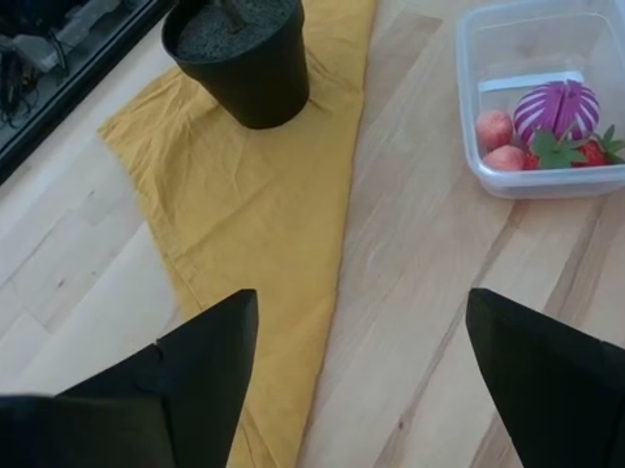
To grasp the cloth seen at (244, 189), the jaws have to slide left.
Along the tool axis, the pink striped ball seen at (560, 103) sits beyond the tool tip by 0.205 m.
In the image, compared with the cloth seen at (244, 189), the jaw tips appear lower.
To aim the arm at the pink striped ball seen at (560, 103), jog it 0.149 m right and 0.044 m up.
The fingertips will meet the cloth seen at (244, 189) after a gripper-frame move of 0.085 m left, 0.031 m down and 0.269 m forward.
